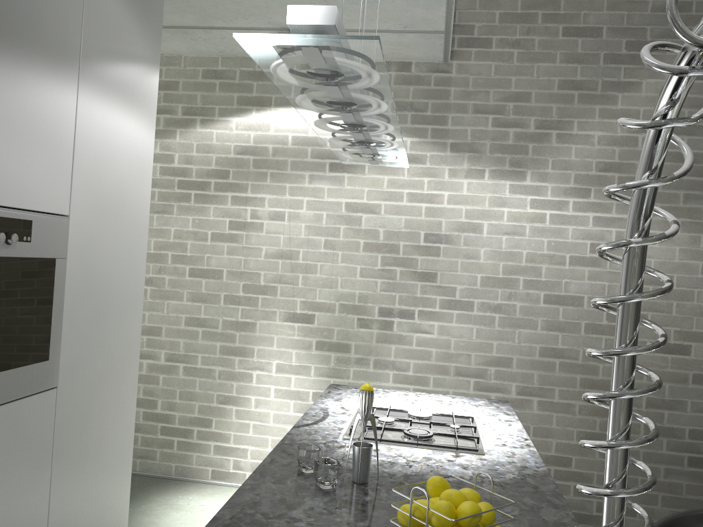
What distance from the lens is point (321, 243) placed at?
4.18 m

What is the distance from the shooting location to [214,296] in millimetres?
4274

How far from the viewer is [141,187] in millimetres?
3073

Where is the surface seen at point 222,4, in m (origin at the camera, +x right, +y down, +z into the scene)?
(-0.72, -1.45, 3.40)

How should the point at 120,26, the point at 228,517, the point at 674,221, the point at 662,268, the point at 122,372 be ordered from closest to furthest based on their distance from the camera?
the point at 674,221, the point at 228,517, the point at 120,26, the point at 122,372, the point at 662,268

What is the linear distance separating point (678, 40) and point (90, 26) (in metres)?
3.47

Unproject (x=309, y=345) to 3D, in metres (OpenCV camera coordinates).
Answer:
(-0.29, 0.56, 4.18)

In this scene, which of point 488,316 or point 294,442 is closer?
point 294,442

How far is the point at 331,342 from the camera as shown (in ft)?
13.7

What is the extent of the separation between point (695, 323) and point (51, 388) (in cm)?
367

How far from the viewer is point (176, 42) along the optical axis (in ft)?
13.3

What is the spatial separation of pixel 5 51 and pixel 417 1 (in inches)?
78.5

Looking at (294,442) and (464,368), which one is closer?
(294,442)

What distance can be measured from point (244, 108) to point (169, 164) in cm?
66

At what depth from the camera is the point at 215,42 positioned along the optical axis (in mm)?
4013

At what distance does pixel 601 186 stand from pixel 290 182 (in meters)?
2.06

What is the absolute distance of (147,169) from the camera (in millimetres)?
3126

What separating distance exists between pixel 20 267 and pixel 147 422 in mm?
2412

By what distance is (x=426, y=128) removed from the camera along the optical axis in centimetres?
409

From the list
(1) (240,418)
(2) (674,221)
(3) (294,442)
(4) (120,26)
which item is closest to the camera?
(2) (674,221)

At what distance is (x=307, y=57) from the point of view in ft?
4.20

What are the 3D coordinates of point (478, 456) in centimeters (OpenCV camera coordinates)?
(43, 66, 208)

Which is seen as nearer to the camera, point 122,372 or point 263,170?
point 122,372
